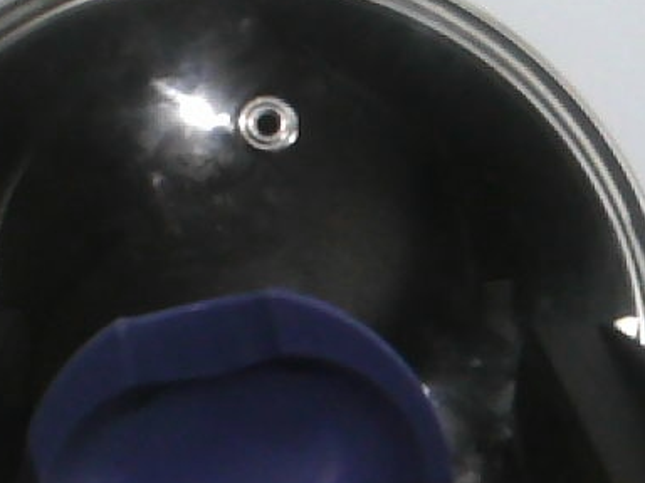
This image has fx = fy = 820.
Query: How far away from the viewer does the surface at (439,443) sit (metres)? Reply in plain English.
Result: The distance between the lens and the surface at (439,443) is 0.118 m.
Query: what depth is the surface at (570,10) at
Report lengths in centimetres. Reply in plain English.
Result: The range from the camera to the surface at (570,10) is 25.0 cm.
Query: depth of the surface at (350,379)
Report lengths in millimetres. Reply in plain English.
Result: Relative to the camera, the surface at (350,379) sits at a depth of 114 mm.
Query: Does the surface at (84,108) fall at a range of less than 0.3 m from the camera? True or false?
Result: True.
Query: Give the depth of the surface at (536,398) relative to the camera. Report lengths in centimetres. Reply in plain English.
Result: The distance from the camera to the surface at (536,398) is 10.7 cm.
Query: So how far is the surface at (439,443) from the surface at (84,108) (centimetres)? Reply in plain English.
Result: Measured point to point, the surface at (439,443) and the surface at (84,108) are 15.1 cm apart.
